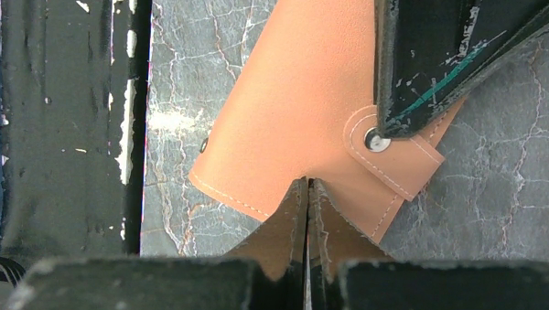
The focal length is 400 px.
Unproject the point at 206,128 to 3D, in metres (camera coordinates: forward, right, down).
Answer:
(0.174, -0.029, -0.012)

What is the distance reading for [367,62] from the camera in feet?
0.451

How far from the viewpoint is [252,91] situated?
0.147 metres

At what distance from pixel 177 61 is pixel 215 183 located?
56mm

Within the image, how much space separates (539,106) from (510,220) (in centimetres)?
4.9

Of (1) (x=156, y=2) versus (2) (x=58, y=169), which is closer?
(1) (x=156, y=2)

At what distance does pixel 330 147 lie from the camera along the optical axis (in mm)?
145

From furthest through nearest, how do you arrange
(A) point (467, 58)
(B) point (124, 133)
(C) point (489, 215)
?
(B) point (124, 133)
(C) point (489, 215)
(A) point (467, 58)

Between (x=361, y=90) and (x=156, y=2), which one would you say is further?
(x=156, y=2)

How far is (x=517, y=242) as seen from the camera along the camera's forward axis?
160 mm

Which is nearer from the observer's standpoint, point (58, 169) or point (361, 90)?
point (361, 90)

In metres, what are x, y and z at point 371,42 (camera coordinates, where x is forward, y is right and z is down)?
(0.136, 0.034, -0.040)

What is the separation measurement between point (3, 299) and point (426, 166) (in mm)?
200

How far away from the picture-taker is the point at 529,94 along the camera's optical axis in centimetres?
14.8

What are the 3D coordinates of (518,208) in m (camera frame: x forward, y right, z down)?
(0.157, 0.103, 0.023)

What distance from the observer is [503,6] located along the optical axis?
0.097m

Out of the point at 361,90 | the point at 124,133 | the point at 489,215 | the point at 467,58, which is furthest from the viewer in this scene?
the point at 124,133

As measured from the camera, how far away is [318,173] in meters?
0.147

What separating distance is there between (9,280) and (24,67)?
3.84 inches

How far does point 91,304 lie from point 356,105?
0.120 metres

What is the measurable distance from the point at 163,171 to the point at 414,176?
0.354 ft

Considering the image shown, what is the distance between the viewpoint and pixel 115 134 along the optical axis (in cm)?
18.1

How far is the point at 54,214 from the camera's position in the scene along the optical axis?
0.193 meters
